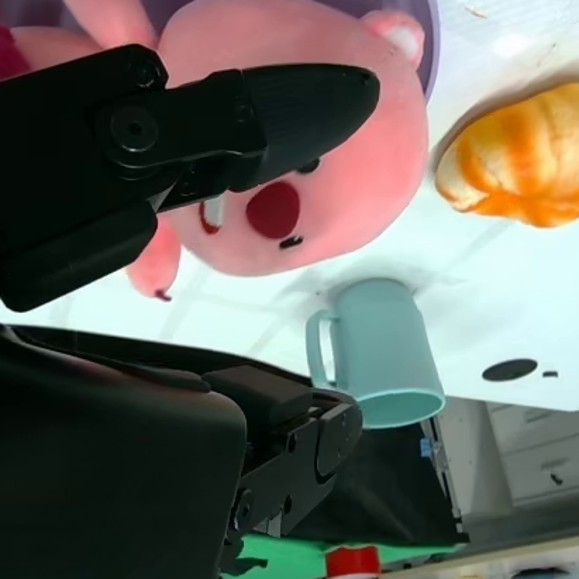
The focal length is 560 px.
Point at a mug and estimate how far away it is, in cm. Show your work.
Pixel: (376, 347)
Edges: (348, 284), (389, 427)
Size in the image = sqrt((389 - 348)^2 + (427 - 284)^2) = 149 px
Real size: about 11.4 cm
Depth = focal length * real size / size in the image = 560 * 11.4 / 149 = 42.8 cm
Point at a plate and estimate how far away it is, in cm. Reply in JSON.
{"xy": [420, 9], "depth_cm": 22.4}
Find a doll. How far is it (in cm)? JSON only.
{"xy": [364, 169], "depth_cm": 19.6}
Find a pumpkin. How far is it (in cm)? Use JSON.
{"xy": [547, 148], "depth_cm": 27.3}
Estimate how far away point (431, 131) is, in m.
0.309
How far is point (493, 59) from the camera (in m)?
0.272
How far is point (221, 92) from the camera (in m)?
0.093
